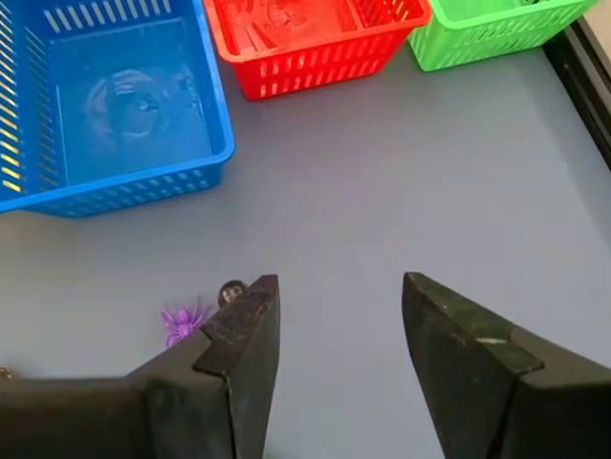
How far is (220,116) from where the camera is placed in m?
0.191

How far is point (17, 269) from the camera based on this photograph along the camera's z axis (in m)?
0.221

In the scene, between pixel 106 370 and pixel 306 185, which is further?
pixel 306 185

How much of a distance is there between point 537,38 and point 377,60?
0.357 feet

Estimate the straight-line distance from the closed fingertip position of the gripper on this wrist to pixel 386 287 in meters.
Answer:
0.126

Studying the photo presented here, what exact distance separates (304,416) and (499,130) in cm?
20.6

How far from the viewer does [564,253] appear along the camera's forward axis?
24.1cm

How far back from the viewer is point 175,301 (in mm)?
220

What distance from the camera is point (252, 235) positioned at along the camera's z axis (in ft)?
0.767

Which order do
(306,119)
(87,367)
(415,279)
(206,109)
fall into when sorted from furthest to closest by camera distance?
1. (306,119)
2. (206,109)
3. (87,367)
4. (415,279)

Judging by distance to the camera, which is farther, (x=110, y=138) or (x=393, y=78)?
(x=393, y=78)

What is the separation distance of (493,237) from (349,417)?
129mm

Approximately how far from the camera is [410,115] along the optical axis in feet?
0.860

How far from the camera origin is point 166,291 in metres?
0.222

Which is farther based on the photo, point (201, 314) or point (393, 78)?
point (393, 78)

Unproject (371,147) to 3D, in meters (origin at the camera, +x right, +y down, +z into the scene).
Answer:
(0.040, -0.050, 0.254)

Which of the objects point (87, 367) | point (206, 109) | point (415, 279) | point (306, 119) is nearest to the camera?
point (415, 279)

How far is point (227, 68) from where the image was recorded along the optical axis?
265 mm

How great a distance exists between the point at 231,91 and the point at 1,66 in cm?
12.1

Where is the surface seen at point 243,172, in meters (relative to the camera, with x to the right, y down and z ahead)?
(-0.036, -0.033, 0.245)

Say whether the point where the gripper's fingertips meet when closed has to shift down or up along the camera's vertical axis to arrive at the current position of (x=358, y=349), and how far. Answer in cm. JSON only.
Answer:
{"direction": "down", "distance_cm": 4.5}

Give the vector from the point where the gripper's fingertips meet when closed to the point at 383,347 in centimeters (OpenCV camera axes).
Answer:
(3.2, 4.4, 11.0)

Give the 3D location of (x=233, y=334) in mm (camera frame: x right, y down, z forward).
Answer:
(-13, 18, 73)

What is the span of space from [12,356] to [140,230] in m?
0.090

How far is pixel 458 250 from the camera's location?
0.238 meters

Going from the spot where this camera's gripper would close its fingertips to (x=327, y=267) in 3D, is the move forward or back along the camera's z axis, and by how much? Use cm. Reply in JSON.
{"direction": "forward", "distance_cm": 12.2}

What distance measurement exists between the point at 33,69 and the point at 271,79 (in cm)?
14.0
